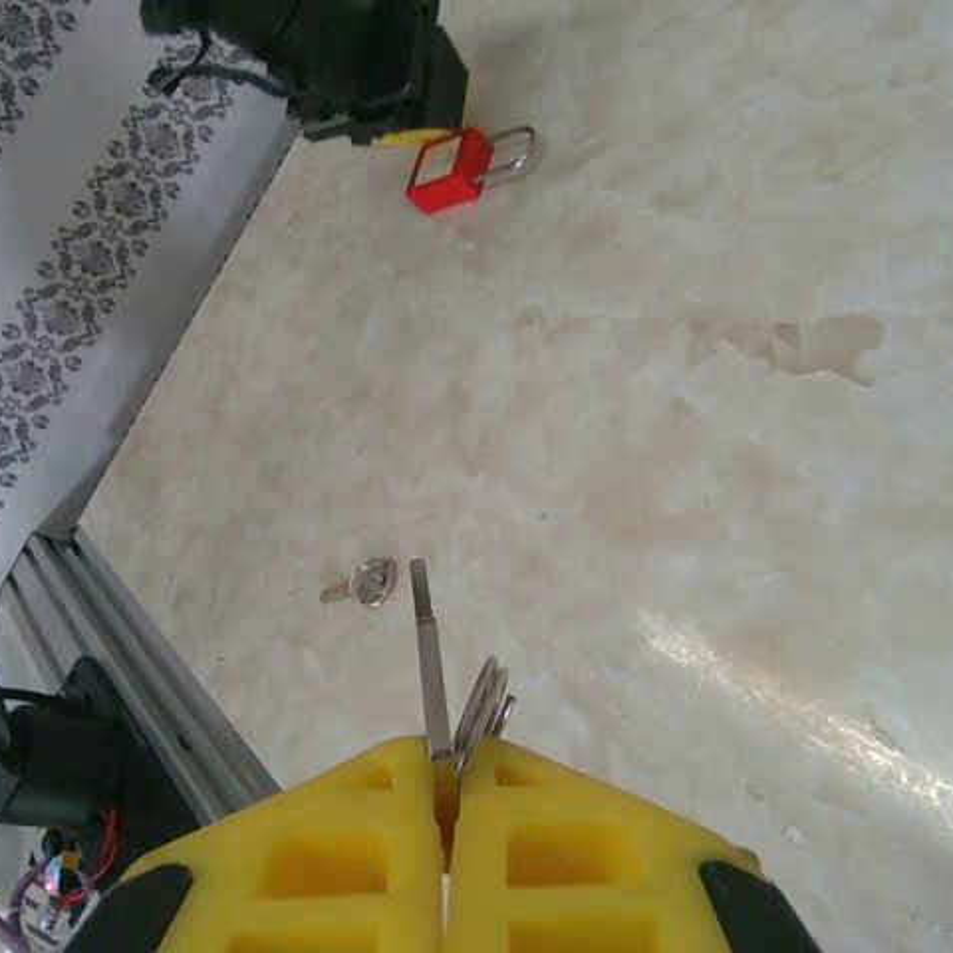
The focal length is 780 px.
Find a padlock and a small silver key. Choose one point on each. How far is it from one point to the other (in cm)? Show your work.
Padlock: at (455, 169), depth ~ 45.4 cm
Small silver key: at (372, 584), depth ~ 38.9 cm
Gap across the image ~ 23.7 cm
Depth gap = 45.4 - 38.9 = 6.5 cm
Straight-line distance = sqrt(gap across the image**2 + depth gap**2) = sqrt(23.7**2 + 6.5**2) = 24.6 cm
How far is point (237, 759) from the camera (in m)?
0.41
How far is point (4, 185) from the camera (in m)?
0.62
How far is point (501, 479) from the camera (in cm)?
36.3
